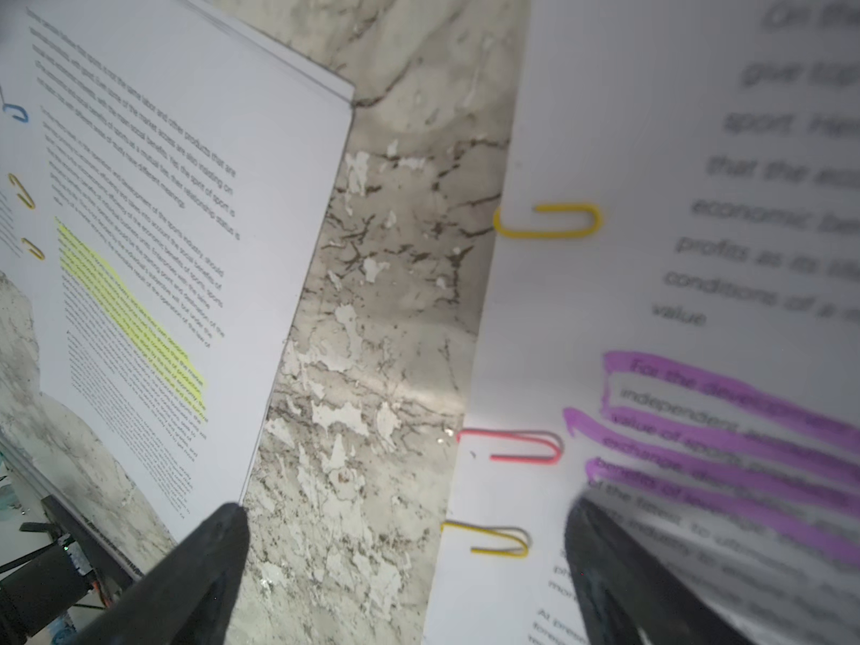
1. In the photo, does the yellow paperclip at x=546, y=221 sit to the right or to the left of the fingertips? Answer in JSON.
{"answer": "right"}
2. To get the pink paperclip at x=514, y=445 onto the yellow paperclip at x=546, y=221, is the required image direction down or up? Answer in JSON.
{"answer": "up"}
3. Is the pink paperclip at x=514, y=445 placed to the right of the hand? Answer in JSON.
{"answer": true}
